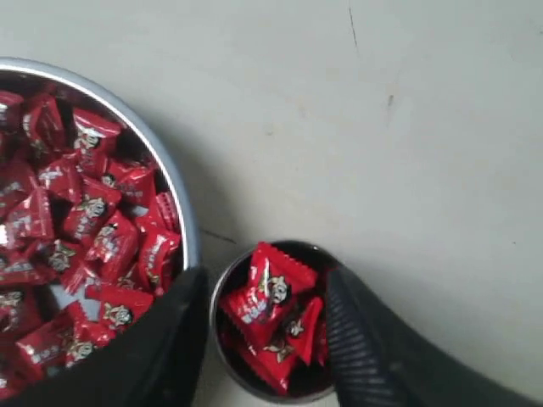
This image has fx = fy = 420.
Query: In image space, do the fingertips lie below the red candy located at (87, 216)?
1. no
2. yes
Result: 2.
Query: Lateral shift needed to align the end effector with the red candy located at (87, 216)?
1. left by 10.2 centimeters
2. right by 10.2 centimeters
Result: 1.
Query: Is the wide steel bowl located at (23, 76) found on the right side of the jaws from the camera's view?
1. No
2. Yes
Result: 1.
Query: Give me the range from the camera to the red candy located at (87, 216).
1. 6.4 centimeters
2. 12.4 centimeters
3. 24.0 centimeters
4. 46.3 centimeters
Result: 3.
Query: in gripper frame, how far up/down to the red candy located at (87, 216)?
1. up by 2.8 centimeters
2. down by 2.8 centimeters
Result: 2.
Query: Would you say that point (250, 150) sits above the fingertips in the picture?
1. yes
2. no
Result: 1.
